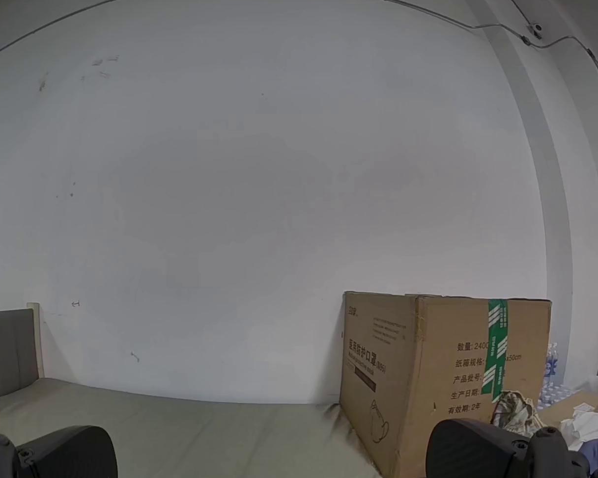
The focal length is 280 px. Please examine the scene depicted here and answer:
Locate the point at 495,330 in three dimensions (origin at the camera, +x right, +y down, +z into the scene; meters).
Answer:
(0.521, 0.213, 0.592)

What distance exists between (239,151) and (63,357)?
133.6cm

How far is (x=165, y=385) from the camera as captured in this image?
1.01 metres

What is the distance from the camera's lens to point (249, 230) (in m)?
1.17

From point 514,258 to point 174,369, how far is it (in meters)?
1.89

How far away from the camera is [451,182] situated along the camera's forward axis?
133.4cm

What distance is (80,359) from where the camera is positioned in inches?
38.20

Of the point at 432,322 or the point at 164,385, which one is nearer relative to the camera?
the point at 432,322

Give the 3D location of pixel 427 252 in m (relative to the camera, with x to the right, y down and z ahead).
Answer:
(0.615, 0.049, 1.252)

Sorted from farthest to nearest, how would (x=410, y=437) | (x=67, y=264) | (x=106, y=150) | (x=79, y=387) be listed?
(x=106, y=150)
(x=67, y=264)
(x=79, y=387)
(x=410, y=437)

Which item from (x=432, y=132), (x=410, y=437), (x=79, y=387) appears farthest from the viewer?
(x=432, y=132)

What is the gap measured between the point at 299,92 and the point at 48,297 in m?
1.65

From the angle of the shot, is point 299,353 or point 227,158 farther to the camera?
point 227,158

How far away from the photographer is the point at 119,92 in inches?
48.49

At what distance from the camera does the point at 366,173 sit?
50.38 inches

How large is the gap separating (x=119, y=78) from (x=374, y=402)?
199.7 centimetres

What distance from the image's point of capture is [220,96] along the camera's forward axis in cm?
127.5

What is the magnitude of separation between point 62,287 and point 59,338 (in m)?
0.26

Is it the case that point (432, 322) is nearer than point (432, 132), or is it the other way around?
point (432, 322)

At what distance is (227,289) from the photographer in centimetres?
112.1

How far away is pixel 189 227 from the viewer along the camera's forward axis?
114.6 centimetres

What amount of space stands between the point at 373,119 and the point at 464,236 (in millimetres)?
745

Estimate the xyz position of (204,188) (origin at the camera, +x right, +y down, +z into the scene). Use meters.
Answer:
(-0.410, -0.232, 1.183)
